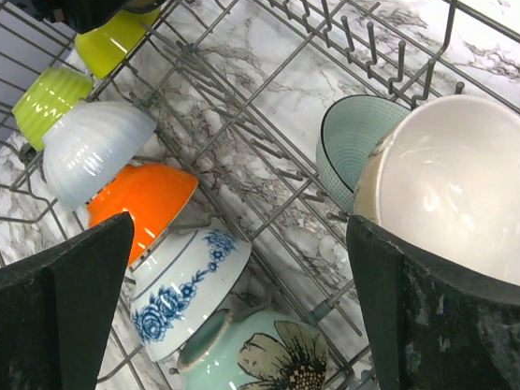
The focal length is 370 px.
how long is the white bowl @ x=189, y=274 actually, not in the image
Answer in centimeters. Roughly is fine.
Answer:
close to 10 centimeters
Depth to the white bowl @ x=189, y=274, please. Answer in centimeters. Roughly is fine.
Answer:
26 centimeters, roughly.
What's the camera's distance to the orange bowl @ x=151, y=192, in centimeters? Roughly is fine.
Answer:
Maybe 30 centimeters.
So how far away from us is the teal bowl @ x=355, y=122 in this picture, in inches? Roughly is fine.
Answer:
12 inches from the camera.
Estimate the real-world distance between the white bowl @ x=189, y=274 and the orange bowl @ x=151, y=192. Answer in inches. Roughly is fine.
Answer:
Around 3 inches, point to point.
